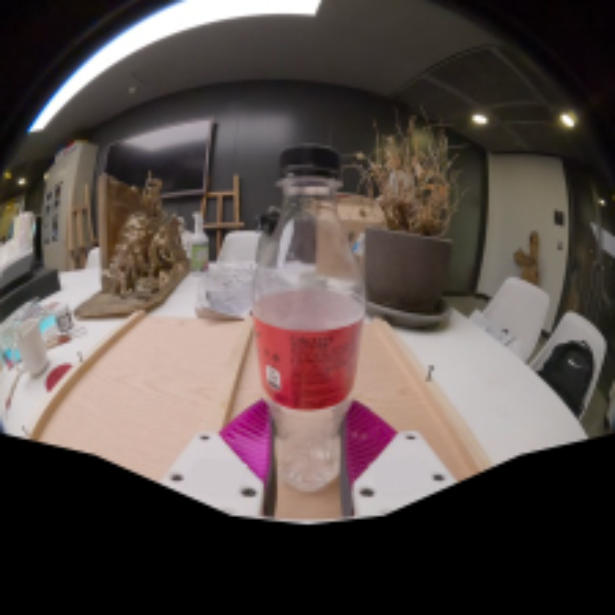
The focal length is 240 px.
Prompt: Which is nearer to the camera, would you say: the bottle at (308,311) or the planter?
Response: the bottle

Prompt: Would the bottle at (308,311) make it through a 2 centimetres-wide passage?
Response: no

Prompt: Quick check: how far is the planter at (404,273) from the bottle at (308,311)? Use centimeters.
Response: approximately 44.0 centimetres

